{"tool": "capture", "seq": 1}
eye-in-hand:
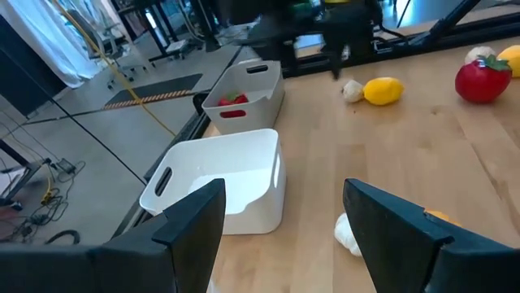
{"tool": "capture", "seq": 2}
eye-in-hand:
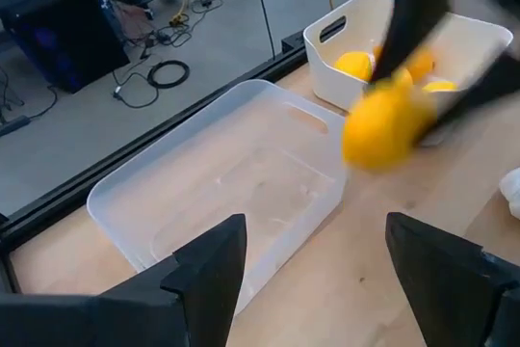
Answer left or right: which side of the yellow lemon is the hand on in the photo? left
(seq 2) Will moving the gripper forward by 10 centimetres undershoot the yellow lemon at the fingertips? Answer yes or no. yes
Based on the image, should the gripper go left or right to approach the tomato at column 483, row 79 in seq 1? right
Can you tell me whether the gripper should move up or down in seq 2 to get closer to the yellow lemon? up
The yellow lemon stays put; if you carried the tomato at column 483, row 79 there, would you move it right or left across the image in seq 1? left
